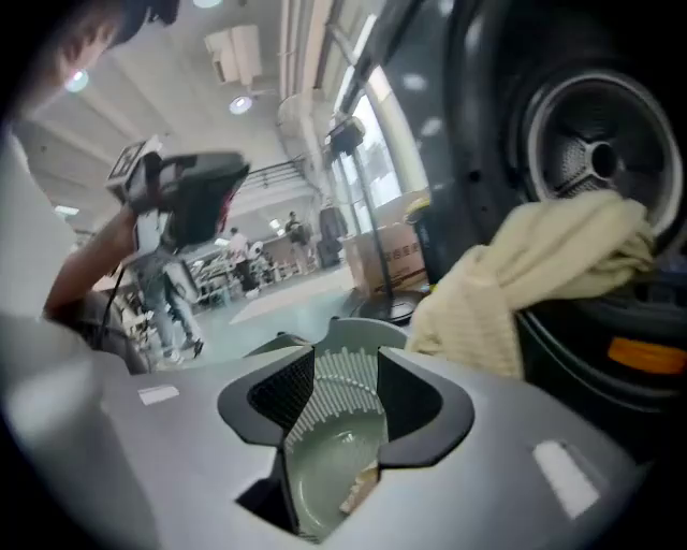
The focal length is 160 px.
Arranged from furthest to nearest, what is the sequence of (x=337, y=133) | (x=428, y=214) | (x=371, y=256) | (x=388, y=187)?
1. (x=388, y=187)
2. (x=371, y=256)
3. (x=337, y=133)
4. (x=428, y=214)

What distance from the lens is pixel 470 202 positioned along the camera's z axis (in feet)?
0.52

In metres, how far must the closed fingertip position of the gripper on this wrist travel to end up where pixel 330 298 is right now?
1.35

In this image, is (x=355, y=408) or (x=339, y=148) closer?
(x=355, y=408)

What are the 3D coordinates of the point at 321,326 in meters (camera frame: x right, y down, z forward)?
(-0.147, 0.348, 0.972)

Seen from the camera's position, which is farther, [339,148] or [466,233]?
[339,148]

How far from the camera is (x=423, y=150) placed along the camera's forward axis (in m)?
0.19

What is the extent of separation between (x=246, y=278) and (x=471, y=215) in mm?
4196

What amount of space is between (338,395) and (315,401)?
0.136 ft

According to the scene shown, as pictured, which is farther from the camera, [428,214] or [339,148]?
[339,148]

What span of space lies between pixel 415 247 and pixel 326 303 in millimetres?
828

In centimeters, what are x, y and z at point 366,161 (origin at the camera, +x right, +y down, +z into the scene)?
(30.8, -155.7, 206.8)

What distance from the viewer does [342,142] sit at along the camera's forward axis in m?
0.74

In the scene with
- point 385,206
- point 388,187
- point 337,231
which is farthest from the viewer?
point 337,231

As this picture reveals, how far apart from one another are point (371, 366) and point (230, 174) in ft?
1.07

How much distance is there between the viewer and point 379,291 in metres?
1.08

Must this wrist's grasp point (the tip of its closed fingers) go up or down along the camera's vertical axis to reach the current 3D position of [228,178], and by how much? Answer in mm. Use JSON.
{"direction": "up", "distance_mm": 157}

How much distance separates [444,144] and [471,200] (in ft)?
0.26

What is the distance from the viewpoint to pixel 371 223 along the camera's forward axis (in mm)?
846

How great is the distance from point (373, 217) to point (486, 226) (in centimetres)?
72.7

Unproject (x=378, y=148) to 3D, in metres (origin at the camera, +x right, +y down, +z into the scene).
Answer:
(0.414, -1.509, 1.723)

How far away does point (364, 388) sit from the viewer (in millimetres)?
235

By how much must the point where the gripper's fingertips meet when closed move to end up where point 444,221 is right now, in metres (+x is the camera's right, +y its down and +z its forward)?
(0.149, -0.122, 0.099)

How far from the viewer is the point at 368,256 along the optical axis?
1053mm

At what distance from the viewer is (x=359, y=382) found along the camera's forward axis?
0.783 ft

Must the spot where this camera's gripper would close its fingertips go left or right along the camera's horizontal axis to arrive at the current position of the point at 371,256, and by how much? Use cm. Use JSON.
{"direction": "right", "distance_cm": 18.3}

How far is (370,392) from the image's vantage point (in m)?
0.23
